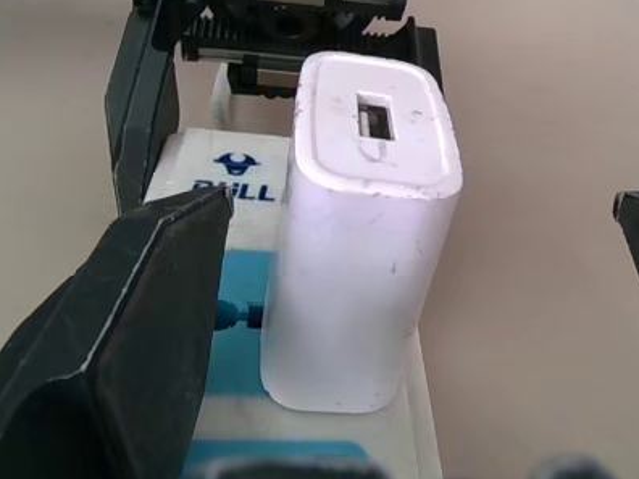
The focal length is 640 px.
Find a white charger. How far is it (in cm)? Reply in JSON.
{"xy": [373, 186], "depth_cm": 9.0}
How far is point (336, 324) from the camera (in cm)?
9.9
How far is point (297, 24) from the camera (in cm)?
17.5
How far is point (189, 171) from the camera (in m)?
0.144
